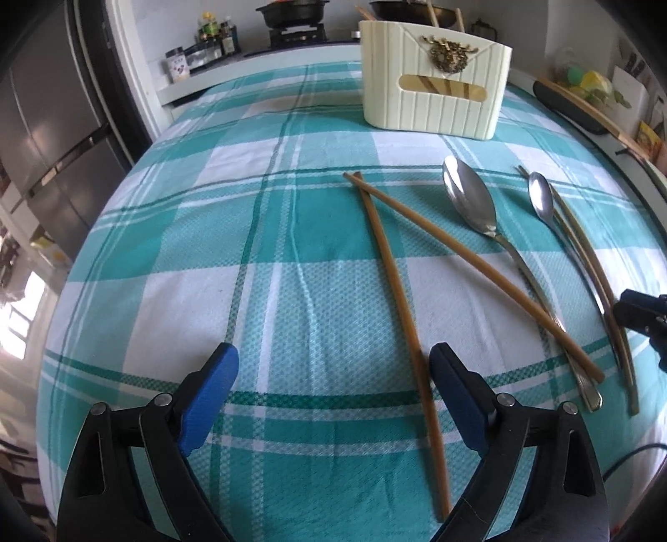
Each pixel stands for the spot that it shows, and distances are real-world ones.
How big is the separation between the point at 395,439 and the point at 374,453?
11mm

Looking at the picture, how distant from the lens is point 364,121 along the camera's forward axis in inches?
10.24

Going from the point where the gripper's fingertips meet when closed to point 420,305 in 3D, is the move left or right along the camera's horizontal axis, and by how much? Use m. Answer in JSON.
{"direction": "right", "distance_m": 0.047}

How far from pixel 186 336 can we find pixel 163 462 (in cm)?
9.6

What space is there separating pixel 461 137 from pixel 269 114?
0.25 m

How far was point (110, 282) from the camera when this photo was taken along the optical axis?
6.15 inches

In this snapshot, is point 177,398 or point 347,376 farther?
point 347,376

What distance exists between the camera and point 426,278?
0.454 ft

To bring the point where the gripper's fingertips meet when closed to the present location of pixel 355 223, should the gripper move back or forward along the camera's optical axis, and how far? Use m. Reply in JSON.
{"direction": "forward", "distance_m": 0.035}

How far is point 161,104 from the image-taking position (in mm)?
488

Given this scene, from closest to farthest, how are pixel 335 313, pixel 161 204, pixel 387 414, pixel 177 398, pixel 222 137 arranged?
pixel 177 398, pixel 387 414, pixel 335 313, pixel 161 204, pixel 222 137

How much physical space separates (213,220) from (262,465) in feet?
0.55

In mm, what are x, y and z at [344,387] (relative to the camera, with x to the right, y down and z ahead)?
(6, 50, 110)

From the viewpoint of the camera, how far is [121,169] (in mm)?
572

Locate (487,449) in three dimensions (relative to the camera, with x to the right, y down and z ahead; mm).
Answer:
(46, 52, 53)

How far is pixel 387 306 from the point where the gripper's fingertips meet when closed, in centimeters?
3.5

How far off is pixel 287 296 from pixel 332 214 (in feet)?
0.22

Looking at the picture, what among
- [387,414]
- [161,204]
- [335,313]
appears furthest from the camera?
[161,204]

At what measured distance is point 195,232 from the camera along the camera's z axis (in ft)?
0.57

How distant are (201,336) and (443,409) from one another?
0.13m

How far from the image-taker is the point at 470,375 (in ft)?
0.26

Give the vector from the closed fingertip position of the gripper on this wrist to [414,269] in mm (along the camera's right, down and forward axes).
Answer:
(47, -38, 12)

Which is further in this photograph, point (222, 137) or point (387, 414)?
point (222, 137)

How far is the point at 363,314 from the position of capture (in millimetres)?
129

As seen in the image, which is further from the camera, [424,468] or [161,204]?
[161,204]

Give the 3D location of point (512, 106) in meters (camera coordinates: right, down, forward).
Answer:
(0.358, -0.333, 0.328)

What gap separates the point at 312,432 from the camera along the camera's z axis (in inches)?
3.87
